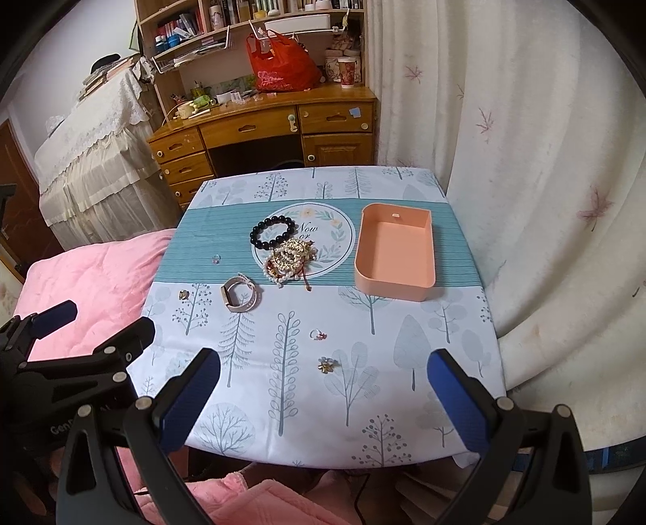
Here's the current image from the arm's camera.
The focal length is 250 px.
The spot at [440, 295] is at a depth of thirty-nine centimetres.
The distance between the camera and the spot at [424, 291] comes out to thirty-six centimetres.
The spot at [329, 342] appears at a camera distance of thirty-six centimetres.
